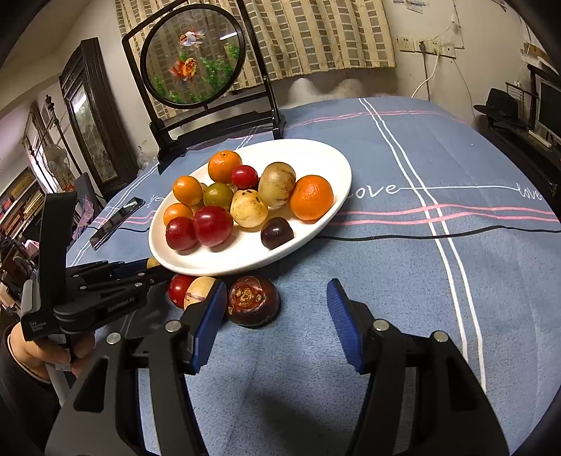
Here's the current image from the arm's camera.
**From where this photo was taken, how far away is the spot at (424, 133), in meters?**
0.276

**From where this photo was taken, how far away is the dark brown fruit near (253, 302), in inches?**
5.7

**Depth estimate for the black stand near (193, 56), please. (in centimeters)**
36.8

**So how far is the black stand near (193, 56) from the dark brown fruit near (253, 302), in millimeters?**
553

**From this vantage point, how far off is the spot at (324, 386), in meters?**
0.103

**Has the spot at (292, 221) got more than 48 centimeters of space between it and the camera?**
no

